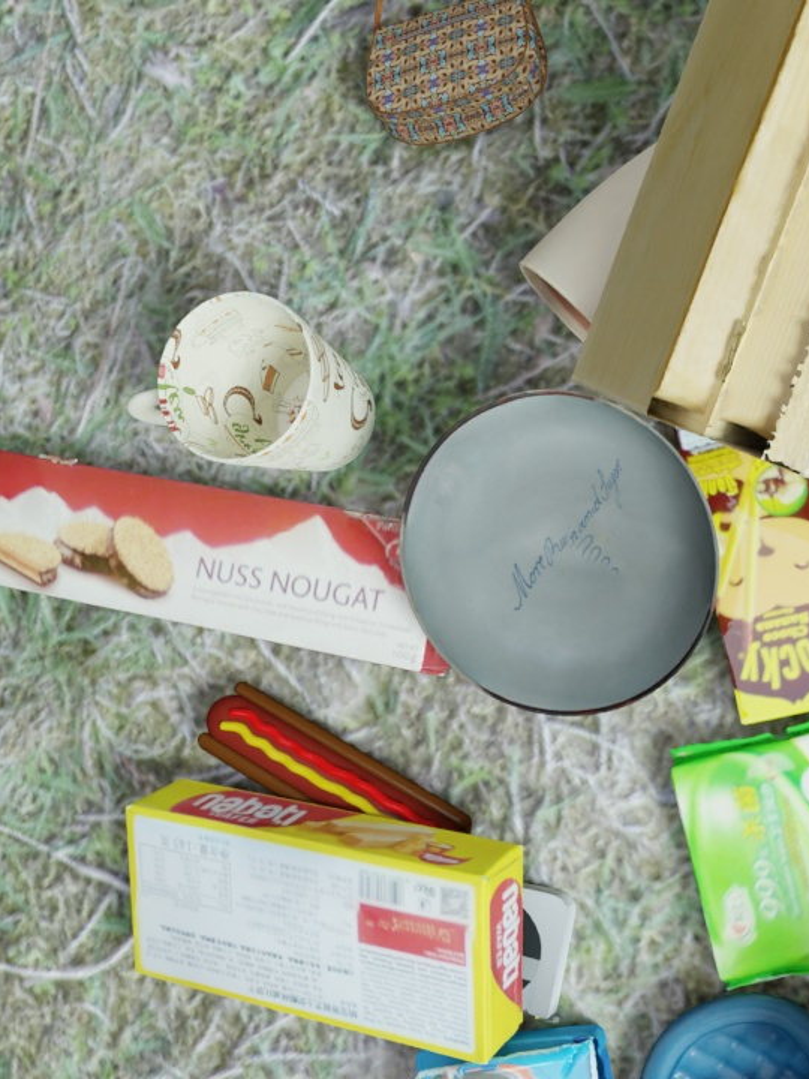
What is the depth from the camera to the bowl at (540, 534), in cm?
64.8
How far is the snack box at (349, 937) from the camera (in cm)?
65.3
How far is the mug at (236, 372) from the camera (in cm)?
68.8
